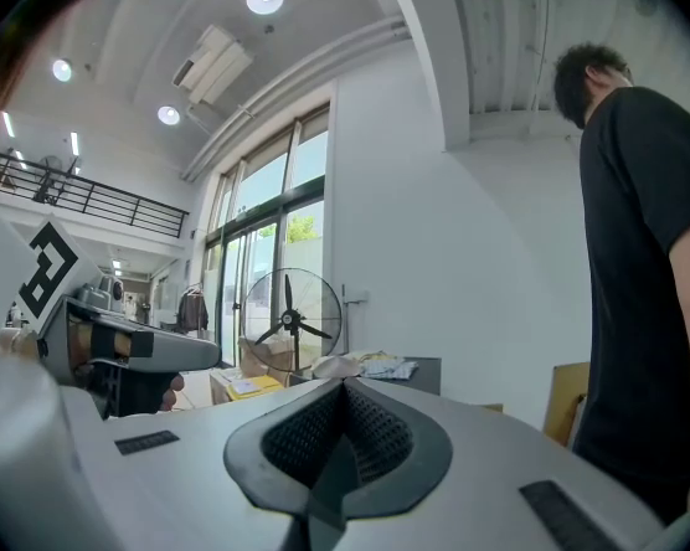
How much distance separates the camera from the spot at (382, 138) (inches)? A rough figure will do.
61 in.

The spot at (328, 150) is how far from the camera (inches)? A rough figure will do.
72 in.

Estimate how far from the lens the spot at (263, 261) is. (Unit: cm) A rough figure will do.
244 cm.

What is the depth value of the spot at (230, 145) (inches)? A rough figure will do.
126 in.

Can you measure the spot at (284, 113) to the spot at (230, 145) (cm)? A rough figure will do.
146 cm.

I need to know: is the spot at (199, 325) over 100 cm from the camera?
Yep.

